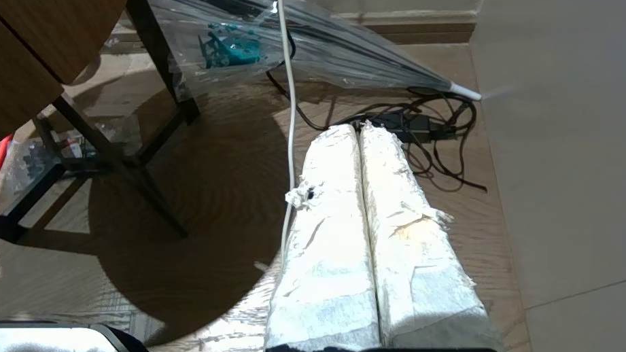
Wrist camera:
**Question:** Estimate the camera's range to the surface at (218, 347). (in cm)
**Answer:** I'd estimate 64.7cm.

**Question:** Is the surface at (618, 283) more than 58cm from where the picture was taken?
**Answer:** no

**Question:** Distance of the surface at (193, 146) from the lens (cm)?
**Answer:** About 77.4cm.

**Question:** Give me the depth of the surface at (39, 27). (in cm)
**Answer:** Somewhere near 28.3cm.

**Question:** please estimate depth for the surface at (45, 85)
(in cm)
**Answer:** Somewhere near 30.6cm.

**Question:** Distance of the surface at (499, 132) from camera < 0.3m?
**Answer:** no

